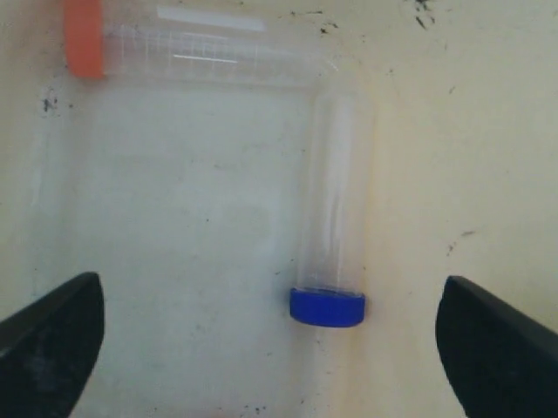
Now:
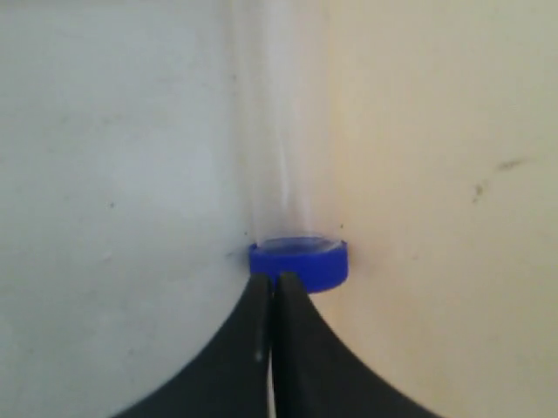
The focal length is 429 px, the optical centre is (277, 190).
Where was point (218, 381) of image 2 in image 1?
on the gripper
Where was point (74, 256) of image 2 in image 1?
[191, 263]
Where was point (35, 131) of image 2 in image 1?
[182, 181]
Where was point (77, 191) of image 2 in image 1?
[199, 221]
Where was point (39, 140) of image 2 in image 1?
[183, 187]
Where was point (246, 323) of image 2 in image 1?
on the gripper
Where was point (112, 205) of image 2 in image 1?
[218, 233]
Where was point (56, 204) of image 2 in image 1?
[186, 228]
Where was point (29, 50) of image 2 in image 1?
[186, 134]
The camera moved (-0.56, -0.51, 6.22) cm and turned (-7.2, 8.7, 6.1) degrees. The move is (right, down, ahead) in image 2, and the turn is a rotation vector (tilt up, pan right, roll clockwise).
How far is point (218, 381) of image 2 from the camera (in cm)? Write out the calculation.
Same point in image 1: it moves with the camera, so can't triangulate
Depth by eye: about 6.8 cm
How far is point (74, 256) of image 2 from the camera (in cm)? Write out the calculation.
Same point in image 1: (191, 263)
Lens distortion: small
With the camera's turn undone = (191, 263) rotated by (7.2, -8.7, -6.1) degrees = (128, 223)
Parallax in x = 128 - 74 = 54 px
Pixels from centre = 128 - 277 = -149 px
Depth = (focal length * move right - pixels from centre * move ahead) / parallax = (429 * (-0.56) - (-149) * 6.22) / 54 = (-240.24 - (-926.78)) / 54 = 686.54 / 54 = 12.7 cm
